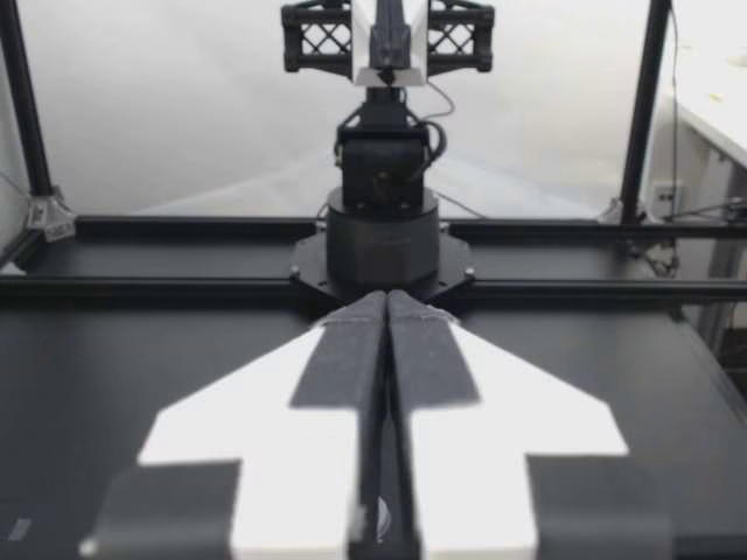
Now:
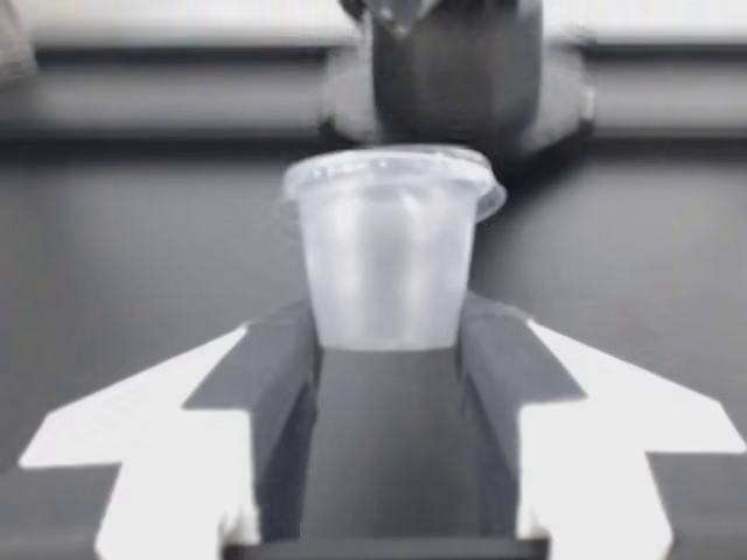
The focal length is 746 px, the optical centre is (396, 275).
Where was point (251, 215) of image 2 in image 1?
[244, 341]
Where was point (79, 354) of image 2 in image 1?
[138, 428]
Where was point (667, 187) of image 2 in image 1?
[519, 321]
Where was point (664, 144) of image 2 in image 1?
[521, 292]
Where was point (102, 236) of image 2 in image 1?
[143, 355]
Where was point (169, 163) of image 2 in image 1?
[184, 306]
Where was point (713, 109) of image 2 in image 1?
[557, 268]
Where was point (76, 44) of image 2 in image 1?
[105, 217]
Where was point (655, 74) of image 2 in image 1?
[521, 243]
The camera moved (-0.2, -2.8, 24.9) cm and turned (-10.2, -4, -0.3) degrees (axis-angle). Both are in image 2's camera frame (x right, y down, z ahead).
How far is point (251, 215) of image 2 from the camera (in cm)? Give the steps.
Match in image 1: (244, 341)
Lens distortion: small
Corrected for the turn = (244, 341) rotated by (10.2, 4, 0.3) degrees = (298, 207)
Parallax in x = 298 - 251 = 47 px
Pixels from centre = 298 - 396 = -98 px
Depth = (focal length * move right - pixels from centre * move ahead) / parallax = (746 * (-0.2) - (-98) * 24.9) / 47 = (-149.2 - (-2440.2)) / 47 = 2291 / 47 = 48.7 cm
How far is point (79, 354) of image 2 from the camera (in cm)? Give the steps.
Match in image 1: (138, 428)
Lens distortion: small
Corrected for the turn = (138, 428) rotated by (10.2, 4, 0.3) degrees = (199, 290)
Parallax in x = 199 - 79 = 120 px
Pixels from centre = 199 - 396 = -197 px
Depth = (focal length * move right - pixels from centre * move ahead) / parallax = (746 * (-0.2) - (-197) * 24.9) / 120 = (-149.2 - (-4905.3)) / 120 = 4756.1 / 120 = 39.6 cm
